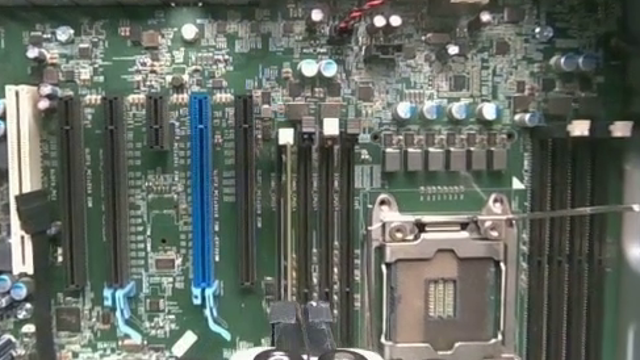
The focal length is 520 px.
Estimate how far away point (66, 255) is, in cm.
24.3
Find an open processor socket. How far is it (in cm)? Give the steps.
Pixel: (440, 294)
Edges: (381, 285), (515, 285)
Size in the image = 515 - 381 = 134 px
Real size ≈ 6.8 cm
Depth = focal length * real size / size in the image = 520 * 6.8 / 134 = 26.4 cm
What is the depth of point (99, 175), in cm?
24.9
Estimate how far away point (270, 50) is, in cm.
24.8
